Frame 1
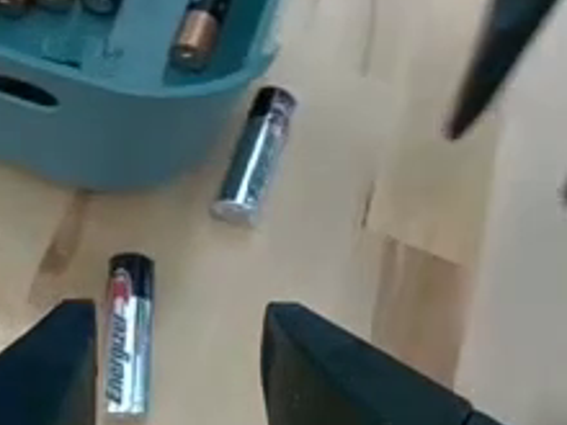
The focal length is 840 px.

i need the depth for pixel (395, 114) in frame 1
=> 31.4 cm
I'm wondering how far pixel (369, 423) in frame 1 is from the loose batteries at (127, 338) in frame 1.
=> 16.9 cm
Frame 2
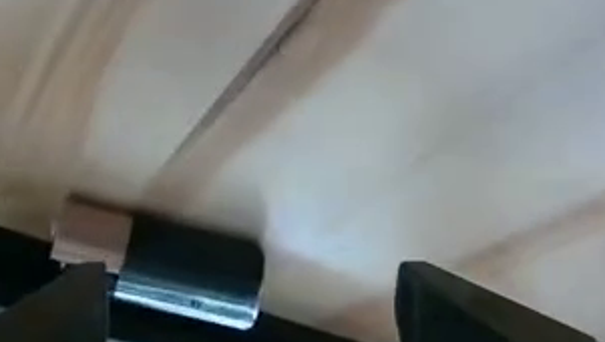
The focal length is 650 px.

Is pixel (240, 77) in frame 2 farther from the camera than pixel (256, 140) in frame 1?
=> No
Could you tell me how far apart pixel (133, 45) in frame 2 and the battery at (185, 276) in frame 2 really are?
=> 6.1 cm
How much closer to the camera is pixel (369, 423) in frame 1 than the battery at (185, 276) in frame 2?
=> 7.2 cm
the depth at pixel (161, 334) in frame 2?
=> 16.6 cm
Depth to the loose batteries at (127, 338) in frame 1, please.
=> 23.6 cm
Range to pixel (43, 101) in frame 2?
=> 12.0 cm
